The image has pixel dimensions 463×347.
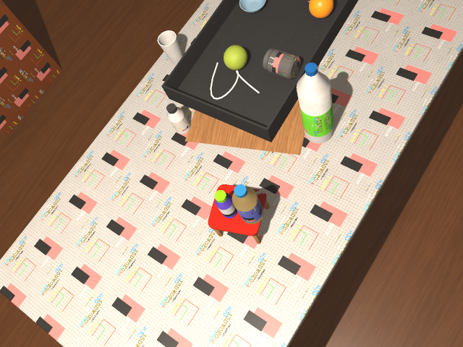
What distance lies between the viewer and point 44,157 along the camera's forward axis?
246.1 cm

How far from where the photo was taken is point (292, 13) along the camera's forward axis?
1680mm

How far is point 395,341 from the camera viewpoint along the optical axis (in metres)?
1.75

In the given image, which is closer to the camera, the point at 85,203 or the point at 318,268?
the point at 318,268

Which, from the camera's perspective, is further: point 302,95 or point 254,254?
point 254,254

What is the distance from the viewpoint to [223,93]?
160.3 centimetres

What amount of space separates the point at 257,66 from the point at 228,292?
2.445 ft

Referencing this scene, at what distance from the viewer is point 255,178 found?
145.1 cm

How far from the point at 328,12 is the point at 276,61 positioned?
10.18 inches

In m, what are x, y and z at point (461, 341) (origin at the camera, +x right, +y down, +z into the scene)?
(0.802, 0.586, 1.702)

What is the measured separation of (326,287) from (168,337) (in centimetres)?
78.3

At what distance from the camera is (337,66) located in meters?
1.55

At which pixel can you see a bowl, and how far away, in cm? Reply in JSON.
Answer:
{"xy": [252, 5], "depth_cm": 173.1}

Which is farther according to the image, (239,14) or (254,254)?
(239,14)

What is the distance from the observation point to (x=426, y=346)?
1720mm

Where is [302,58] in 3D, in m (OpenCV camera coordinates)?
(0.232, -0.376, 1.591)

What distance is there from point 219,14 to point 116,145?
1.889 ft

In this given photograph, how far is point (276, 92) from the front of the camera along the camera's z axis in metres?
1.56
